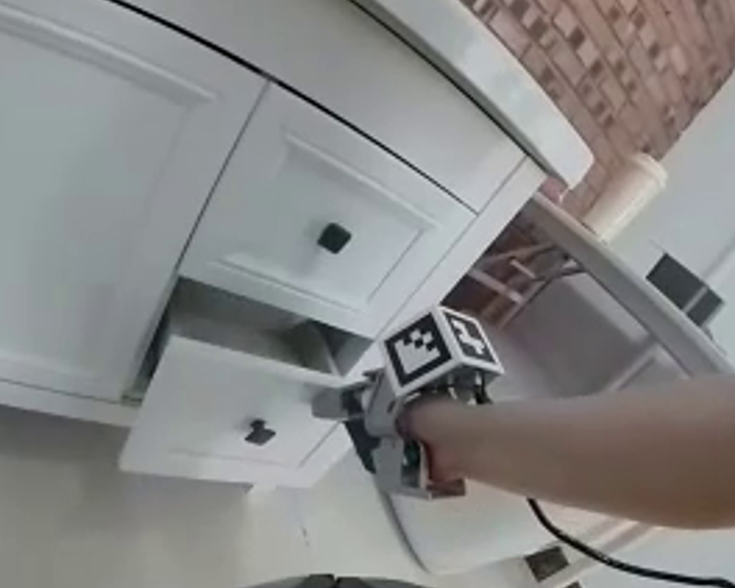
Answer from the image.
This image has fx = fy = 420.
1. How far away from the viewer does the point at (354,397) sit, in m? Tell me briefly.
The point at (354,397) sits 0.397 meters from the camera.
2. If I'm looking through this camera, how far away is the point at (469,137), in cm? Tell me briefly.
Looking through the camera, the point at (469,137) is about 47.6 centimeters away.
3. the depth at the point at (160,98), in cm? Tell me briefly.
Relative to the camera, the point at (160,98) sits at a depth of 34.4 centimeters.
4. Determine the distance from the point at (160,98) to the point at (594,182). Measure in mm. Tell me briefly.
The point at (160,98) and the point at (594,182) are 1284 millimeters apart.
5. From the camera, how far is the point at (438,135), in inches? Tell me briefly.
The point at (438,135) sits 18.2 inches from the camera.
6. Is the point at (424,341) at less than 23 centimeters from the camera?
No
